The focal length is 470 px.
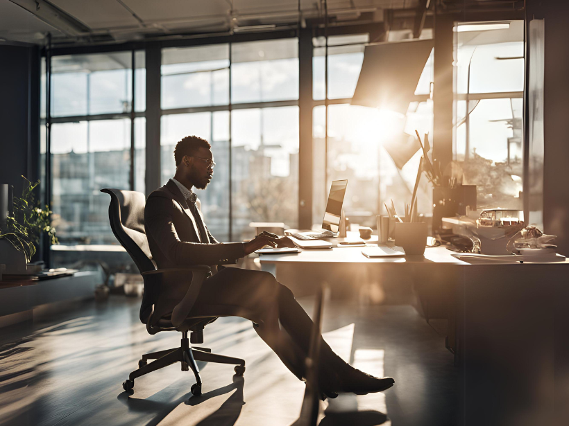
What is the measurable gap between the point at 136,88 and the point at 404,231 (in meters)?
5.84

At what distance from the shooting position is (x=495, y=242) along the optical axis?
235cm

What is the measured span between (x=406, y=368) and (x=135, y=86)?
586 cm

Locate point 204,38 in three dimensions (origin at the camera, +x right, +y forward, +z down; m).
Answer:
(-1.23, 7.03, -2.67)

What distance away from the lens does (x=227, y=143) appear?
7042 millimetres

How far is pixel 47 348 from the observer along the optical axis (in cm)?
362

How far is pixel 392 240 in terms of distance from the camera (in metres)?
3.21

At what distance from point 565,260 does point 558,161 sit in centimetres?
204

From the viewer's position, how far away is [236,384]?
112 inches

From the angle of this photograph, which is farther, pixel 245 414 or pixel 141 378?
pixel 141 378

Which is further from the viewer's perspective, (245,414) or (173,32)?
(173,32)

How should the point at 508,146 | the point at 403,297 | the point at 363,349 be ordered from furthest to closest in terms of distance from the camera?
the point at 403,297 → the point at 508,146 → the point at 363,349

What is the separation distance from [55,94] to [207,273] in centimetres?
635

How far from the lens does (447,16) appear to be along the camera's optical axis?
606cm

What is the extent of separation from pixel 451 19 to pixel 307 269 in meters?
5.01

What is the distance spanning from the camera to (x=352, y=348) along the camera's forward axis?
3770 millimetres

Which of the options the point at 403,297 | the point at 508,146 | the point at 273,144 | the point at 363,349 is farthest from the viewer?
the point at 273,144

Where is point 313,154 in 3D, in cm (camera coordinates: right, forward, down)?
(41, 680, -84)

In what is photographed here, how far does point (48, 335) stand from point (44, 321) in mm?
657

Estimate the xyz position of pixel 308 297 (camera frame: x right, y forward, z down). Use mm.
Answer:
(302, 6112, 1101)

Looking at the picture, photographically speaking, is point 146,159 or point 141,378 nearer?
point 141,378

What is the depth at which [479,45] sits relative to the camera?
520 centimetres

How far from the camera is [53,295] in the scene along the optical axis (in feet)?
16.9
